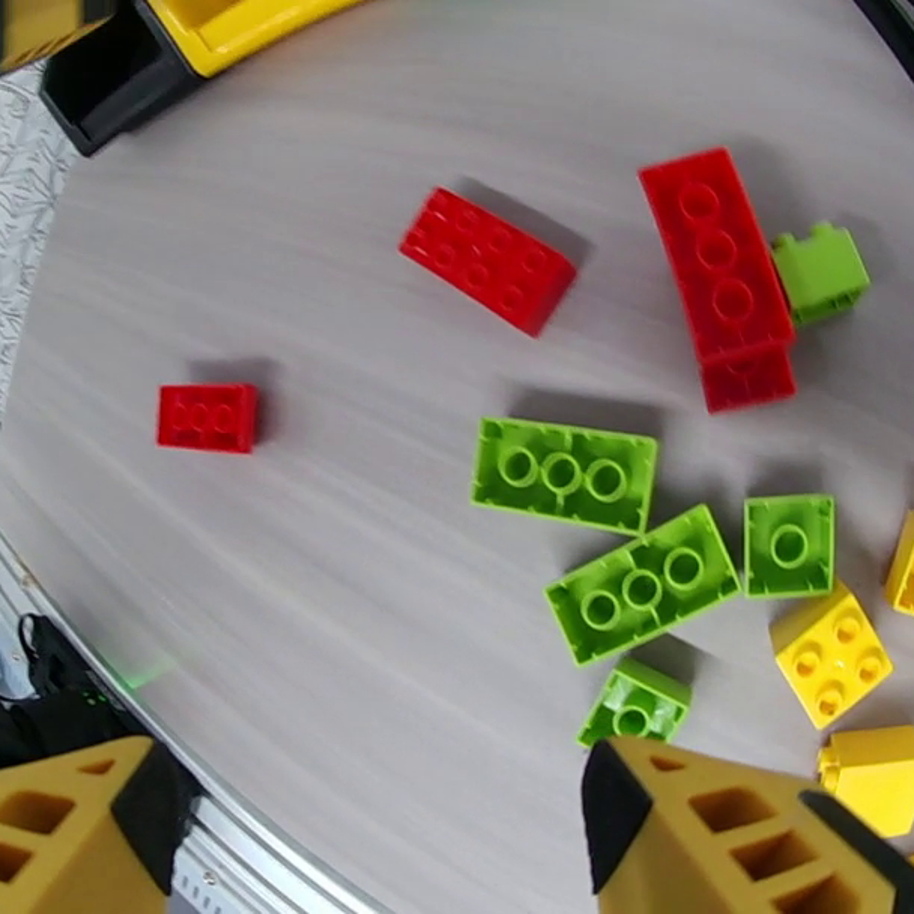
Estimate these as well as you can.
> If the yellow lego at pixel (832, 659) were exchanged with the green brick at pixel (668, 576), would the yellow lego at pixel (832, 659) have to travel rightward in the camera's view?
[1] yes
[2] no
2
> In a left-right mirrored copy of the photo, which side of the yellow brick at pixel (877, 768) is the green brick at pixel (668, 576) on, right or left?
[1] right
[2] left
1
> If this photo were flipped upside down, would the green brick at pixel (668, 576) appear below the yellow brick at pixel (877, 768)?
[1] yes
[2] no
1
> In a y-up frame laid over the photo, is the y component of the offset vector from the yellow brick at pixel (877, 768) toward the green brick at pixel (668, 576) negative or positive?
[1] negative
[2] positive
2
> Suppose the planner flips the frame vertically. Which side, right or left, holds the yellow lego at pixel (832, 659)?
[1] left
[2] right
2
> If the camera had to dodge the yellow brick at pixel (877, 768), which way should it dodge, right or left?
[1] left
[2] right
1
